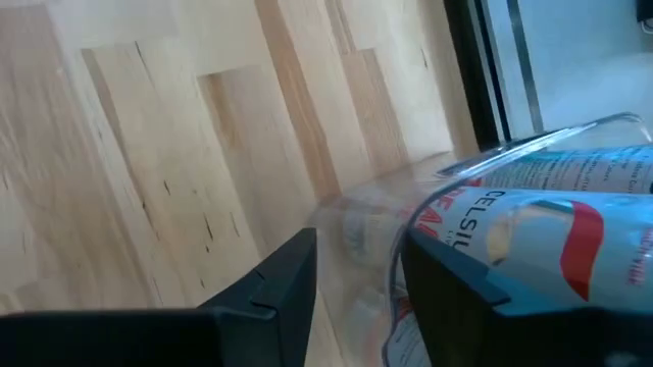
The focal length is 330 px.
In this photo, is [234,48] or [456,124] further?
[456,124]

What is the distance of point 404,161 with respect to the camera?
0.775 ft

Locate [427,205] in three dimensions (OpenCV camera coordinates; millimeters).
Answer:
(41, 9, 143)

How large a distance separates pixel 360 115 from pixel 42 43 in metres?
0.17

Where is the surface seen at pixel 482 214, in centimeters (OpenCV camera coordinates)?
(5.3, 1.1, 11.6)

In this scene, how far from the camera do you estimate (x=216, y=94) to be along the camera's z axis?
0.18 m

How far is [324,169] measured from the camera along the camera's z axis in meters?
0.21

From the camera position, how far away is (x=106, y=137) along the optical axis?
161mm

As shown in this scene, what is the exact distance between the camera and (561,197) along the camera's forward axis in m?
0.10

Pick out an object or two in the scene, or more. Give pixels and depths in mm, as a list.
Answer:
- white can [552,220]: 96 mm

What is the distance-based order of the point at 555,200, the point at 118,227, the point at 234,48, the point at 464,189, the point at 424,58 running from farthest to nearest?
the point at 424,58 → the point at 234,48 → the point at 118,227 → the point at 464,189 → the point at 555,200

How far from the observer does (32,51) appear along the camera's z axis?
0.487 ft

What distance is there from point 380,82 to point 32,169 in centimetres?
19.8

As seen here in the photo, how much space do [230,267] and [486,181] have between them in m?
0.14

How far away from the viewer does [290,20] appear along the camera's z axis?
0.20 m

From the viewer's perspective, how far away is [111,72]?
0.530 feet

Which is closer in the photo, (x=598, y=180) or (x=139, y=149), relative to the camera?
(x=598, y=180)

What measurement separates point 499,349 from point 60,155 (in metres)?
0.19
